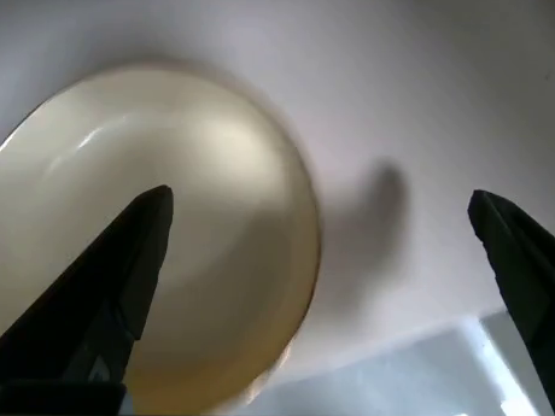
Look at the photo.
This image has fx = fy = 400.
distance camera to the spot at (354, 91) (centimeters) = 18.4
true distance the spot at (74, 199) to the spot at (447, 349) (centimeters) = 52.0
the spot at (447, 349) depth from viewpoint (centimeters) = 53.7
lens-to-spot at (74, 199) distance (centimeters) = 19.0
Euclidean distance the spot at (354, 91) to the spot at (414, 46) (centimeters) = 3.6
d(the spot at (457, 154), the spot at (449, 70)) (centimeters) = 4.0
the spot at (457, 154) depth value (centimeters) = 17.6
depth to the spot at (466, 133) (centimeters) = 17.7
